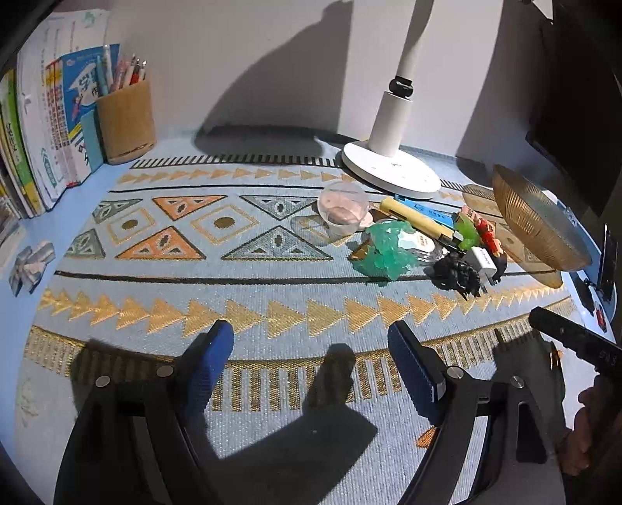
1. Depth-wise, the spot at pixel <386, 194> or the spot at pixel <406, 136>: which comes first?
spot at pixel <386, 194>
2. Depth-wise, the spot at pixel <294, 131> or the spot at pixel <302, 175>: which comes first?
spot at pixel <302, 175>
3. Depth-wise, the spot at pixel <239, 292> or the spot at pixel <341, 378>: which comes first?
spot at pixel <341, 378>
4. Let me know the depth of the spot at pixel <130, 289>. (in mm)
140
